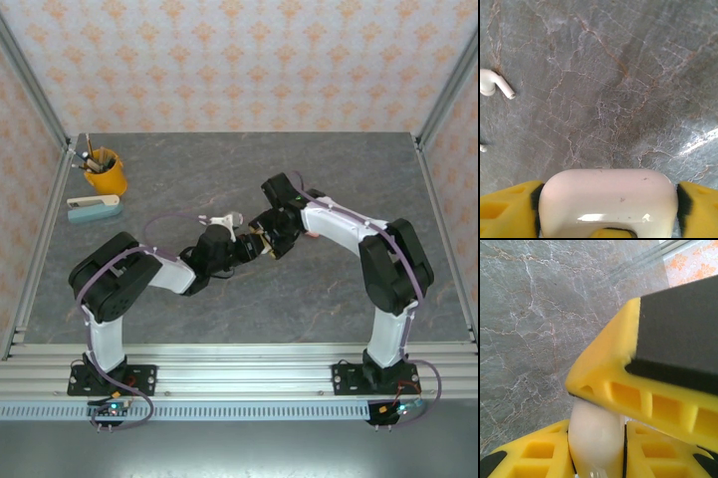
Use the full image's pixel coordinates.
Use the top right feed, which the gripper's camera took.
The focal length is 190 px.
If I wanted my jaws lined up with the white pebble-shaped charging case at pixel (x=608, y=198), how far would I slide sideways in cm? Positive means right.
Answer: -0.1
